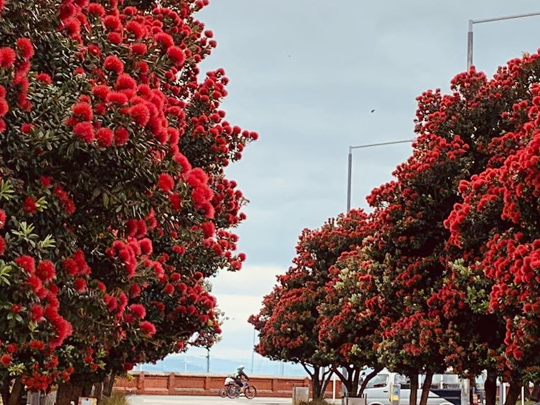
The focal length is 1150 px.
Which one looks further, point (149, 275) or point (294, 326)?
point (294, 326)

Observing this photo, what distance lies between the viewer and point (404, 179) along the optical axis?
20.7 m

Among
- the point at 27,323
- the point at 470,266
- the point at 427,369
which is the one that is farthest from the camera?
the point at 427,369

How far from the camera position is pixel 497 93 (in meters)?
20.8

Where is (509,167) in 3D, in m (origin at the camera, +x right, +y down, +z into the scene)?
(3.18, -0.46, 15.34)

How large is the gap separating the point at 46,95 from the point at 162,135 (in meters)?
0.81

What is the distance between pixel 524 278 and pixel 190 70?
5.99 metres

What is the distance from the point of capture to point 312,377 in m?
45.2

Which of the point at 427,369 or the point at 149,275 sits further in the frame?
the point at 427,369

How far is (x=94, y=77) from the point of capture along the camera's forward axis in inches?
323

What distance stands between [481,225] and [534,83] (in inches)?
143

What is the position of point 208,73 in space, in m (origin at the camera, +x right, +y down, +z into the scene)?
(-0.94, -1.96, 17.44)

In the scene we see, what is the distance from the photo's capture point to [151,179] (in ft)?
24.9

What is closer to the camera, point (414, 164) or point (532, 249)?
point (532, 249)

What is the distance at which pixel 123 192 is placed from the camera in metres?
7.51

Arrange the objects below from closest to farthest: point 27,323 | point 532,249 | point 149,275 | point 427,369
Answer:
point 27,323 → point 149,275 → point 532,249 → point 427,369

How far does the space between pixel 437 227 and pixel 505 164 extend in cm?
499

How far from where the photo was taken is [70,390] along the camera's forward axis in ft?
62.8

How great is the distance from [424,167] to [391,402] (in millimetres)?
12481

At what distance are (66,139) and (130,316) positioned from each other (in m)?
4.08

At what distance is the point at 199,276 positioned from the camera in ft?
59.1

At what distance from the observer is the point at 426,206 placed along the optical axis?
20.8 meters

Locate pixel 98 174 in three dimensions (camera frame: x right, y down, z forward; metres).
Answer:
(-1.12, -0.19, 7.47)
